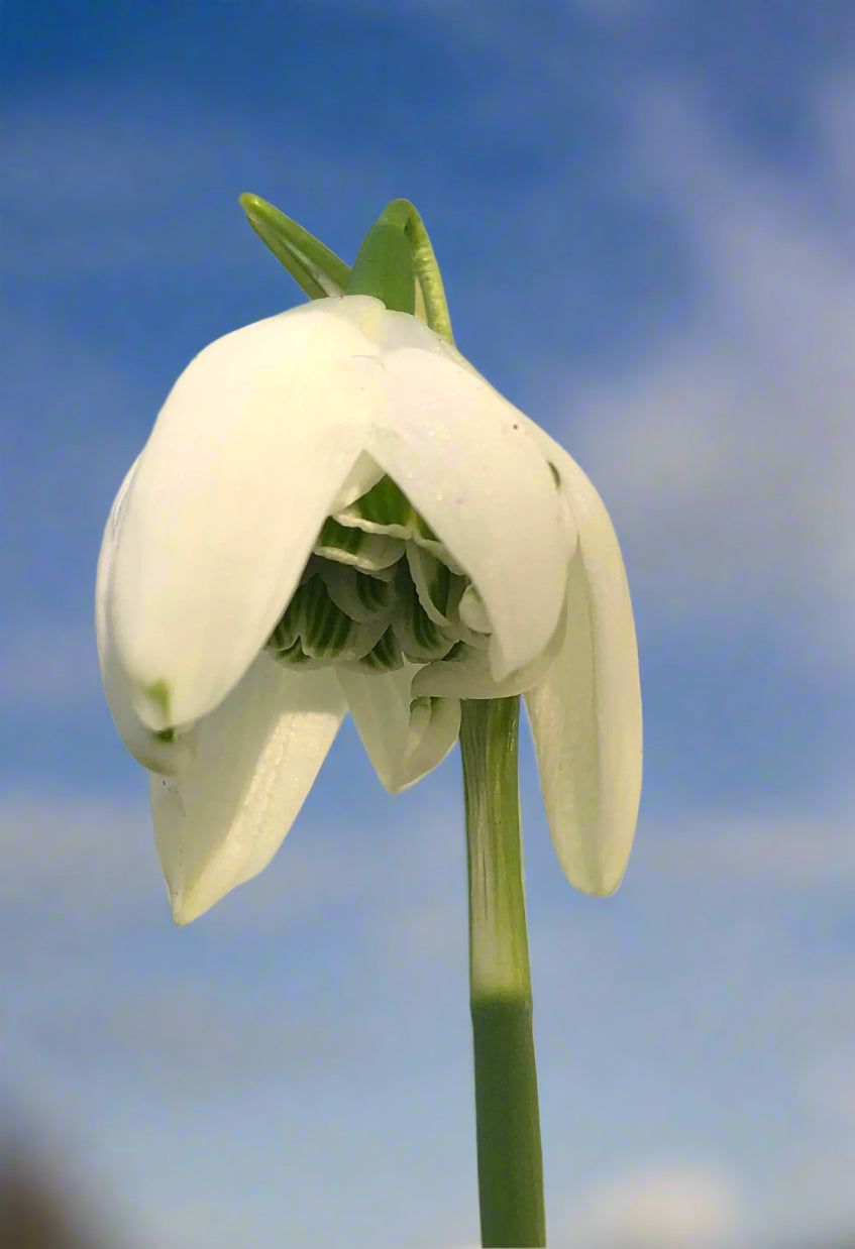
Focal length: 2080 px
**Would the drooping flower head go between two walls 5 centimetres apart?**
yep

